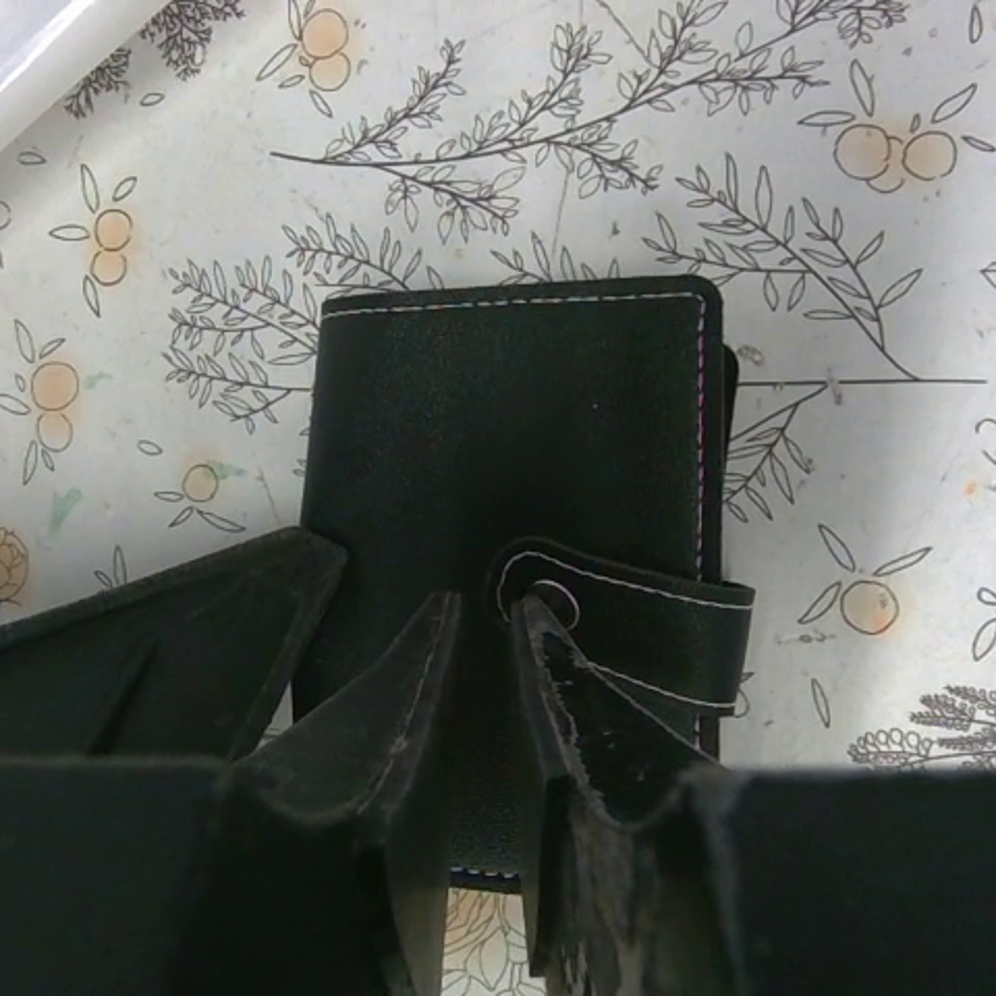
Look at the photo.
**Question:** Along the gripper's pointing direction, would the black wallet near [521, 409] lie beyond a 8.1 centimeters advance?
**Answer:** Nope.

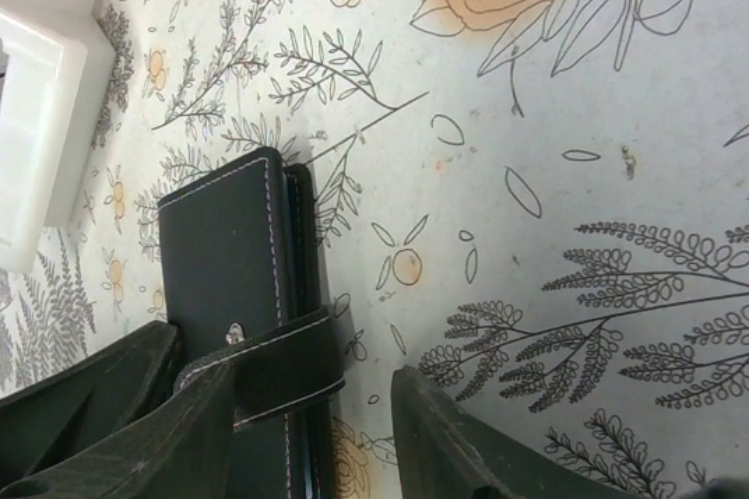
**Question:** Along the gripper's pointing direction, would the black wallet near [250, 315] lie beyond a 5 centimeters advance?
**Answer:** Nope.

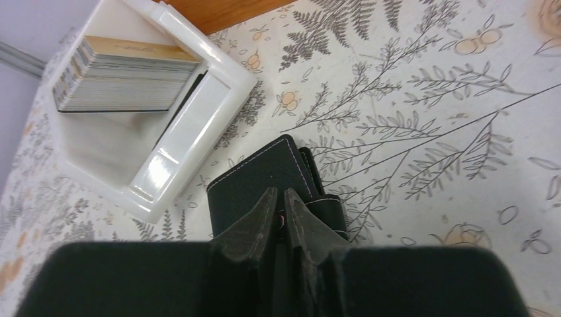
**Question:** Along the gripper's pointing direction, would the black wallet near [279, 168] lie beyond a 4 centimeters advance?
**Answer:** Nope.

